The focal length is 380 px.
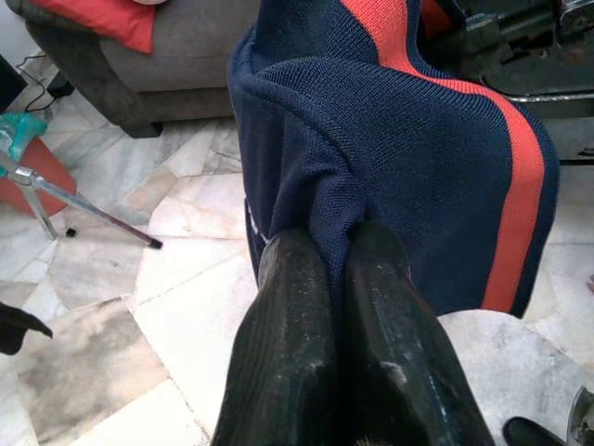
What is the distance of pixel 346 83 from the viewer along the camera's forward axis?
0.309 feet

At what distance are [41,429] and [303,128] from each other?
43.58 inches

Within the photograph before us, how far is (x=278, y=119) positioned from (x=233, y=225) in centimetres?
100.6

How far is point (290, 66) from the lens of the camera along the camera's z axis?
0.319 feet

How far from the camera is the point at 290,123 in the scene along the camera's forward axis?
0.315 ft

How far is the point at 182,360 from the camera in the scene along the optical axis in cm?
89.7

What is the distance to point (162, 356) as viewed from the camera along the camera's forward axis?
91.0cm

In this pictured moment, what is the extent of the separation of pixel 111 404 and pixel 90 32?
960 millimetres

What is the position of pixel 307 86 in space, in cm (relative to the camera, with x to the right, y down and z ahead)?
(0.2, -3.4, 9.5)

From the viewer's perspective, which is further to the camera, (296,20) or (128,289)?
(128,289)

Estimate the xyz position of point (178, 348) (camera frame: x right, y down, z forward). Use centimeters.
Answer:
(-29.2, 30.9, 91.3)

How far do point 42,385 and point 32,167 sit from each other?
2.032ft

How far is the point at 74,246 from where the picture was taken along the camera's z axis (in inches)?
45.79

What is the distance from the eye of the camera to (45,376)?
0.94 meters

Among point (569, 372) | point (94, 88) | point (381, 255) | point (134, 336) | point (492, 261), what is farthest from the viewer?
point (94, 88)

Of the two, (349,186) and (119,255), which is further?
(119,255)

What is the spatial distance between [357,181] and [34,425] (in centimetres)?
112.6

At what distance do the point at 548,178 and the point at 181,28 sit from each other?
1084 millimetres

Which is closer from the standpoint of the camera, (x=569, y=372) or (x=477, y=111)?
(x=477, y=111)

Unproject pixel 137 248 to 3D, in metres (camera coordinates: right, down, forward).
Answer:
(-0.475, 0.081, 1.109)

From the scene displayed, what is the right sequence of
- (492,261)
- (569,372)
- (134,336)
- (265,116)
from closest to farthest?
1. (265,116)
2. (492,261)
3. (569,372)
4. (134,336)

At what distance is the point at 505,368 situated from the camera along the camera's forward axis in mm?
753

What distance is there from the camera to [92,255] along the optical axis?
112.9 centimetres
